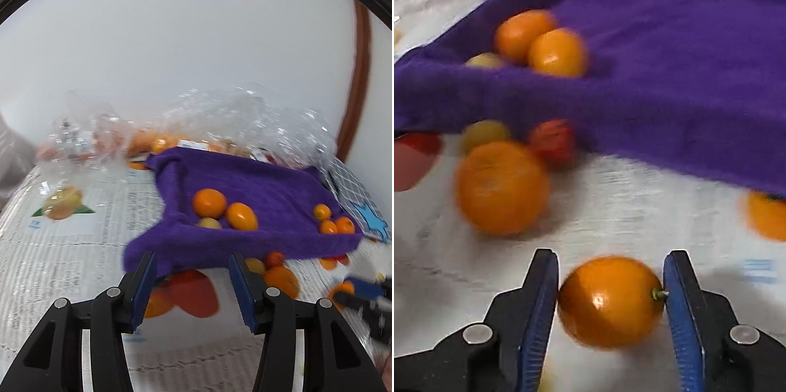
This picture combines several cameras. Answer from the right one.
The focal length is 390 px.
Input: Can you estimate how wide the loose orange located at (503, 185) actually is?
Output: 4.1cm
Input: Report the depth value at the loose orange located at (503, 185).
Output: 14.9cm
